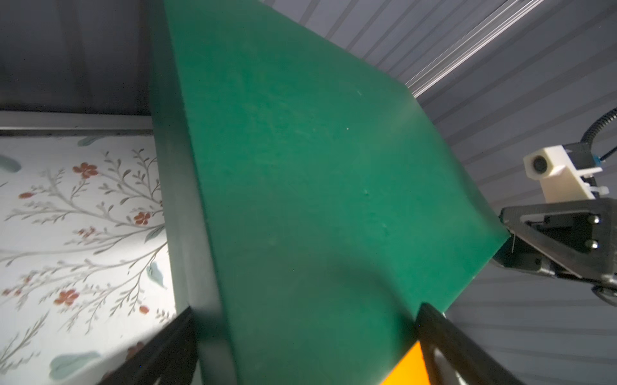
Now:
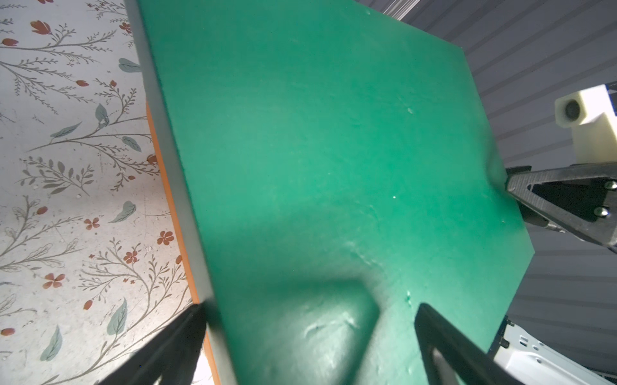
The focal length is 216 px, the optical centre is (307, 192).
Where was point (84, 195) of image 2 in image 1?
out of view
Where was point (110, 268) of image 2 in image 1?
out of view
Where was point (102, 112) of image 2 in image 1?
out of view
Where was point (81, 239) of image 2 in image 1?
out of view
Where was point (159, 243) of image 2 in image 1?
out of view
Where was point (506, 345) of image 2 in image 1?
out of view
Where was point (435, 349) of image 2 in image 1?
on the gripper
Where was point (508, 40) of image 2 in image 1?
[499, 161]
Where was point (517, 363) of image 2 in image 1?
out of view
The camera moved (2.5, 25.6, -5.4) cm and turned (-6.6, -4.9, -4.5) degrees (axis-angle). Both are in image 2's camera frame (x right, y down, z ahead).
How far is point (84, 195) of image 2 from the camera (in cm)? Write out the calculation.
Match in image 1: out of view, so can't triangulate
Depth ~ 22.9 cm
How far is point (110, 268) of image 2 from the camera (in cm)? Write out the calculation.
Match in image 1: out of view, so can't triangulate
Depth ~ 22.7 cm
